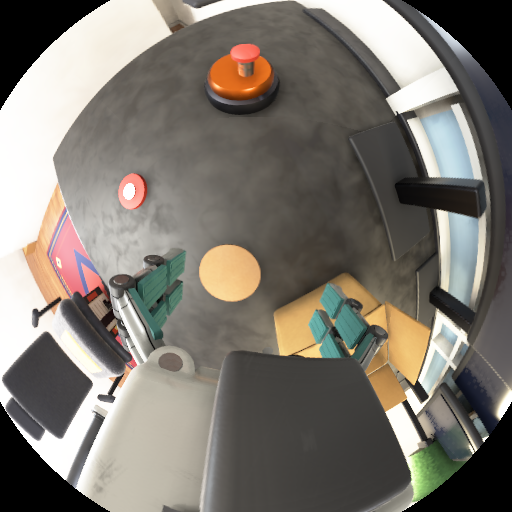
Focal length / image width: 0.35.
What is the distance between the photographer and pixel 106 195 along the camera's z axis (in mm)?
212

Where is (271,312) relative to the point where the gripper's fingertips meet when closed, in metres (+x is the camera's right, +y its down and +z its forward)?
(0.028, 0.062, 0.133)

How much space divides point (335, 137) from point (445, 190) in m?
0.164

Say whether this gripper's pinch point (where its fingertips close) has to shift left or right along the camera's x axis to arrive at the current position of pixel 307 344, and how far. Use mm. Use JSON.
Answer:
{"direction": "right", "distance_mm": 61}

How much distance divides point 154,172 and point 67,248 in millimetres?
1764

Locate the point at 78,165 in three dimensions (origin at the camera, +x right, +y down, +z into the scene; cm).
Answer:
(-34.6, -17.6, 18.7)

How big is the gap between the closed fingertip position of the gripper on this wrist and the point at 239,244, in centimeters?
10.9

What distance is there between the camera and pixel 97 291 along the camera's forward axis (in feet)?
3.429

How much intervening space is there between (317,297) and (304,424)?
244 millimetres

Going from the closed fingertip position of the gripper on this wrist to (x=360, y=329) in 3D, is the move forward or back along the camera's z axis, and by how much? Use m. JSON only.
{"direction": "back", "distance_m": 0.059}

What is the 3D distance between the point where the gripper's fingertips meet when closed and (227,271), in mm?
111

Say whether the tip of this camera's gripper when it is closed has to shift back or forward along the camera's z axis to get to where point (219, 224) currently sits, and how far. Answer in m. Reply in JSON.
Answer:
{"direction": "forward", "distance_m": 0.088}

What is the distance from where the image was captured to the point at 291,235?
24.0cm

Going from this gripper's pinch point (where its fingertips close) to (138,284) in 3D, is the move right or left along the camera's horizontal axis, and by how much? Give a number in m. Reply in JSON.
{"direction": "left", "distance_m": 0.057}

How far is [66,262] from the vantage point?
1.011 m

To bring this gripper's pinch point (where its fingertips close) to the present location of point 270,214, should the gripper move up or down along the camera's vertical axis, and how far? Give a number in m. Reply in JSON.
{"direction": "up", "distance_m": 0.086}

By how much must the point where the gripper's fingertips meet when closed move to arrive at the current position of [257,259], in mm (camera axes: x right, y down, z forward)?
(5, -26, 104)

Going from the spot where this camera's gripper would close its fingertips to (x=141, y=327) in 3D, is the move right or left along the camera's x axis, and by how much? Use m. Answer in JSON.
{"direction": "left", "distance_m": 0.041}

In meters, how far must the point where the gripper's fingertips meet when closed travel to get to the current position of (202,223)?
0.135

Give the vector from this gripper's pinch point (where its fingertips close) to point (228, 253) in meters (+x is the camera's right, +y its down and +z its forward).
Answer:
(-0.035, -0.034, 0.096)
